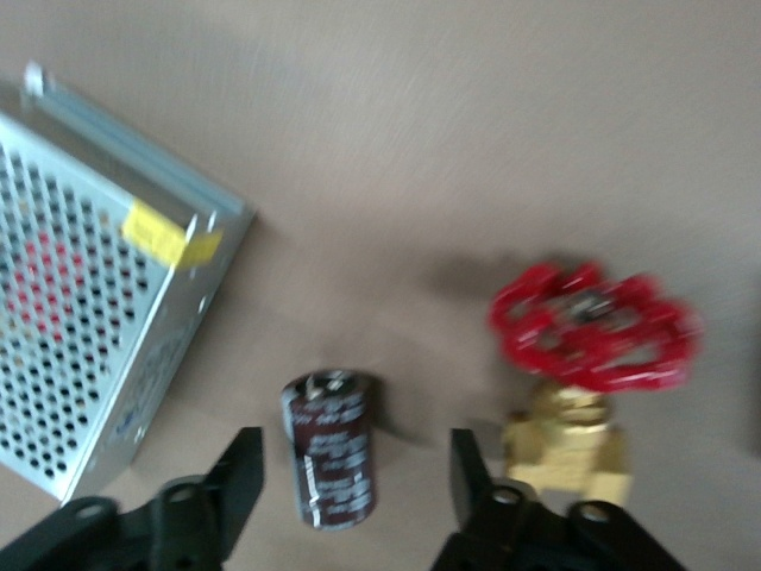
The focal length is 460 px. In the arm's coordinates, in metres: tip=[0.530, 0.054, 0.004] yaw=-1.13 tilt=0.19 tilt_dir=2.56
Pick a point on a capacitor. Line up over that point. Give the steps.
Capacitor: pixel (329, 465)
Spot straight below the gripper: (355, 464)
Offset right in the picture ≈ -0.005 m
Offset up in the picture ≈ 0.009 m
Picture right, in the arm's axes = (cos(yaw), sin(yaw)) = (cos(-1.13), sin(-1.13)) = (0.427, -0.904)
Picture up, in the arm's axes = (-sin(yaw), cos(yaw)) = (0.904, 0.427)
Move = offset right * picture right + offset up * picture up = -0.005 * (0.427, -0.904) + 0.009 * (0.904, 0.427) = (0.006, 0.008) m
New position = tip + move = (0.530, 0.054) + (0.006, 0.008) = (0.536, 0.062) m
Length of the move = sqrt(0.006^2 + 0.008^2) = 0.010 m
Lined up before moving (within 0.02 m)? 0.010 < 0.02, so yes
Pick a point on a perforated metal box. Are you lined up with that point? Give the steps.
Perforated metal box: pixel (83, 334)
Spot straight below the gripper: (355, 464)
Offset right in the picture ≈ -0.079 m
Offset up in the picture ≈ 0.054 m
Picture right, in the arm's axes = (cos(yaw), sin(yaw)) = (cos(-1.13), sin(-1.13)) = (0.427, -0.904)
Picture up, in the arm's axes = (-sin(yaw), cos(yaw)) = (0.904, 0.427)
Move = offset right * picture right + offset up * picture up = -0.079 * (0.427, -0.904) + 0.054 * (0.904, 0.427) = (0.015, 0.094) m
New position = tip + move = (0.530, 0.054) + (0.015, 0.094) = (0.545, 0.148) m
Length of the move = sqrt(0.015^2 + 0.094^2) = 0.095 m
Lined up (within 0.02 m)? 0.095 >= 0.02, so no
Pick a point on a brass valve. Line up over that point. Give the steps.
Brass valve: pixel (571, 446)
Spot straight below the gripper: (355, 464)
Offset right in the picture ≈ 0.069 m
Offset up in the picture ≈ 0.020 m
Picture right, in the arm's axes = (cos(yaw), sin(yaw)) = (cos(-1.13), sin(-1.13)) = (0.427, -0.904)
Picture up, in the arm's axes = (-sin(yaw), cos(yaw)) = (0.904, 0.427)
Move = offset right * picture right + offset up * picture up = 0.069 * (0.427, -0.904) + 0.020 * (0.904, 0.427) = (0.048, -0.054) m
New position = tip + move = (0.530, 0.054) + (0.048, -0.054) = (0.578, 0.000) m
Length of the move = sqrt(0.048^2 + (-0.054)^2) = 0.072 m
Lined up before moving (within 0.02 m)? 0.072 >= 0.02, so no
